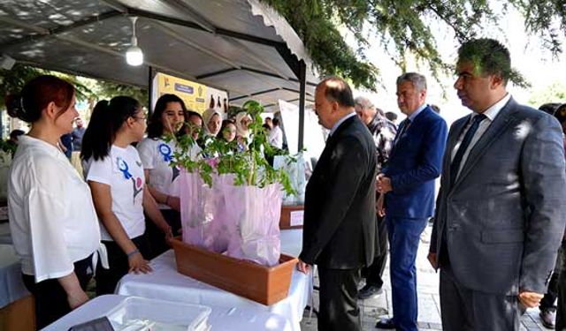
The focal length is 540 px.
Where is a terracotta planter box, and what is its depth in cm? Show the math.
Pixel: (235, 273)
Opposite edges: (175, 258), (288, 286)
Span in the image = √((288 - 175)² + (286 - 258)²) = 116 px
Real span ≈ 50.0 cm
Depth = focal length × real span / span in the image = 540 × 50.0 / 116 = 232.8 cm
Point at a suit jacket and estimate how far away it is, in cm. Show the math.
Pixel: (341, 202)
Opposite edges: (332, 267), (352, 117)
Span in the image = √((352 - 332)² + (267 - 117)²) = 151 px
Real span ≈ 78.9 cm
Depth = focal length × real span / span in the image = 540 × 78.9 / 151 = 282.2 cm
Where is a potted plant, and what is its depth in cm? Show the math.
Pixel: (233, 214)
Opposite edges: (241, 295), (243, 106)
Span in the image = √((243 - 241)² + (295 - 106)²) = 189 px
Real span ≈ 82.7 cm
Depth = focal length × real span / span in the image = 540 × 82.7 / 189 = 236.3 cm
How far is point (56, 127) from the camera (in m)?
2.465
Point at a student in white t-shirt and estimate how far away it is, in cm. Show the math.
Pixel: (119, 188)
Opposite edges: (112, 98), (112, 292)
Span in the image = 292 - 98 = 194 px
Real span ≈ 103.4 cm
Depth = focal length × real span / span in the image = 540 × 103.4 / 194 = 287.8 cm
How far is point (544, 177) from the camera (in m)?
2.366
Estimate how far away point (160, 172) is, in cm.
357.1
